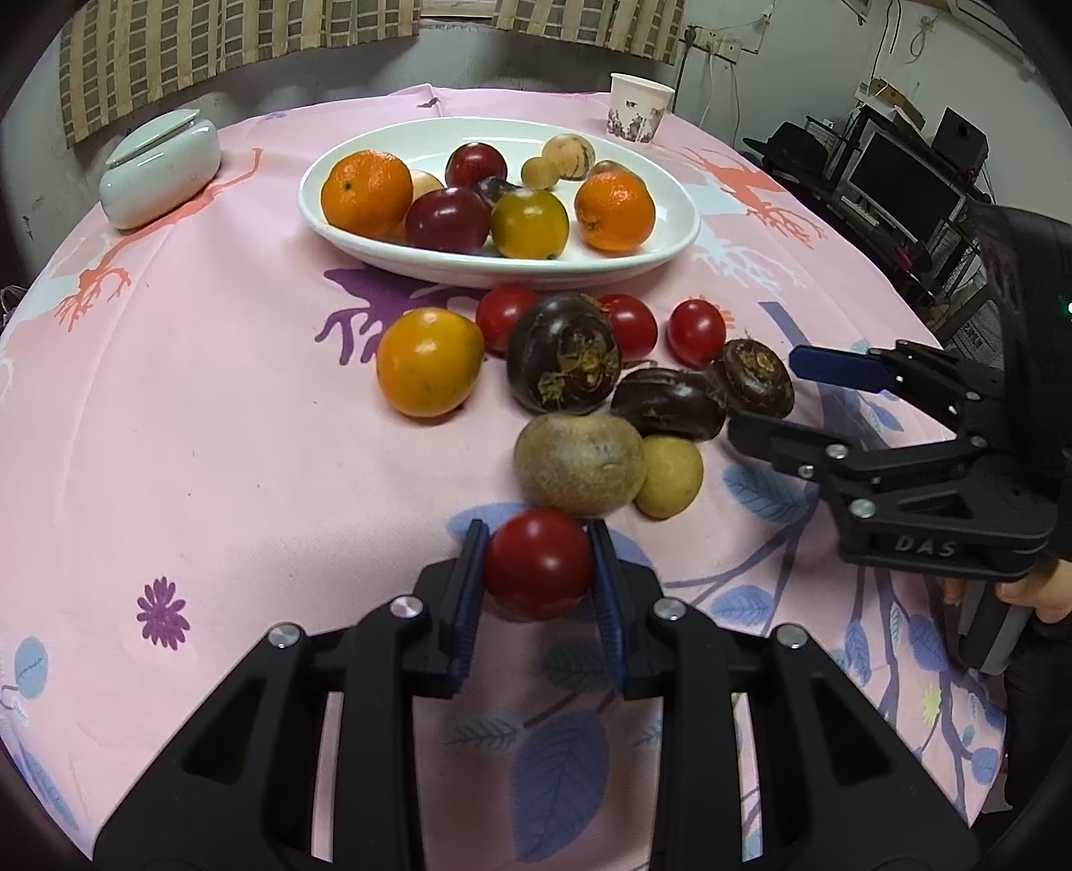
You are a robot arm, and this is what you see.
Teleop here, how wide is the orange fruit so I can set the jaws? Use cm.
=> 3.6 centimeters
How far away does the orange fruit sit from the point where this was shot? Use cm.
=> 12.9 centimeters
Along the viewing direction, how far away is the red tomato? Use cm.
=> 10.0 centimeters
